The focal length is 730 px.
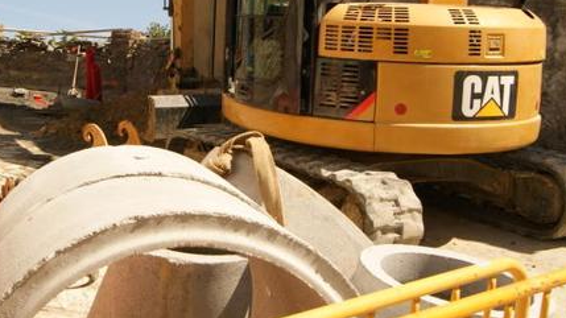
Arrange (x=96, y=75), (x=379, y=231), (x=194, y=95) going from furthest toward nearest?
(x=96, y=75)
(x=194, y=95)
(x=379, y=231)

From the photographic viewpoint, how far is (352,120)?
20.0 feet

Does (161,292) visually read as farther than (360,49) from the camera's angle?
No

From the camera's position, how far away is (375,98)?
601 centimetres

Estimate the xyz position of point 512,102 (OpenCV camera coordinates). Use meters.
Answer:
(1.91, -0.48, 6.32)

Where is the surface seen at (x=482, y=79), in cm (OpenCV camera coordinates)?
(159, -64, 606)

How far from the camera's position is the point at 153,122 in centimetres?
780

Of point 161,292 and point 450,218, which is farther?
point 450,218

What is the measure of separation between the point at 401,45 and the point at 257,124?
1620mm

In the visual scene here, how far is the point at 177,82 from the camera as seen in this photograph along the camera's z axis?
991cm

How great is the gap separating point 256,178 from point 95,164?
123 cm

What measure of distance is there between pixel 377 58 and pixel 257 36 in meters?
1.31

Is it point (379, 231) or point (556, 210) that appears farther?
point (556, 210)

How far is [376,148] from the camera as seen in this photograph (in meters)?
6.11

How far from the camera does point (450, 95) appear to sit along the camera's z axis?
5994mm

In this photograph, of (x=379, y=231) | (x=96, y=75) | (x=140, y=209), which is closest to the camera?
(x=140, y=209)

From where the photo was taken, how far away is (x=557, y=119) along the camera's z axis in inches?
370

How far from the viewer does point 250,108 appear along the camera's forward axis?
6.92 m

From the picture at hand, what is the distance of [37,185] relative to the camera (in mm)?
2624

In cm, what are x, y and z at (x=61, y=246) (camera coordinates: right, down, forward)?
(-58, 23, 188)

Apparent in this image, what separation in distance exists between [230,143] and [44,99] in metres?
15.9

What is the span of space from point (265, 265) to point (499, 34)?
3.64 meters

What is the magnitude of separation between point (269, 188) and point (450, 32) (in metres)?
3.03
